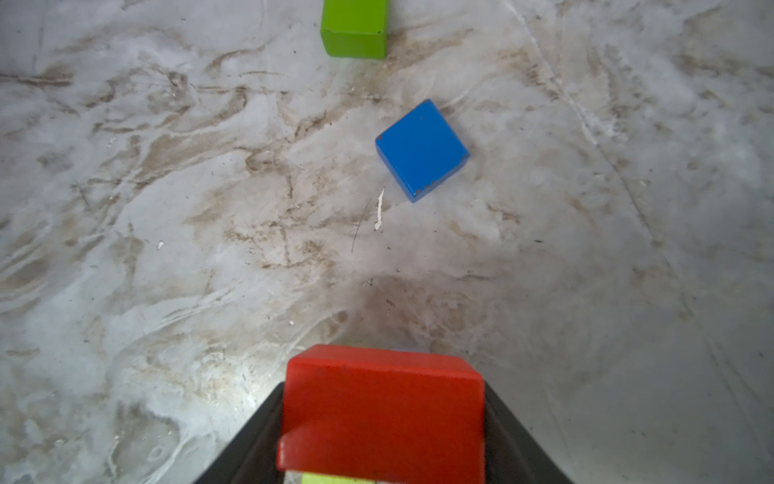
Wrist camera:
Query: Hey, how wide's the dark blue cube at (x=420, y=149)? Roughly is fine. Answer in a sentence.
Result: The span of the dark blue cube at (x=420, y=149) from edge to edge is 31 mm.
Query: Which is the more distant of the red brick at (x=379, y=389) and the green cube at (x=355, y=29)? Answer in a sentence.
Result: Comparing how far the red brick at (x=379, y=389) and the green cube at (x=355, y=29) are from the camera, the farther is the green cube.
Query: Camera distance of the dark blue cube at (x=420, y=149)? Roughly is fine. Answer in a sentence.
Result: The range from the camera to the dark blue cube at (x=420, y=149) is 115 mm.
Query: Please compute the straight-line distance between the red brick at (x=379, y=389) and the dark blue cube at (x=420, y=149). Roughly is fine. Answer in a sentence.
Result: The real-world distance between the red brick at (x=379, y=389) and the dark blue cube at (x=420, y=149) is approximately 87 mm.
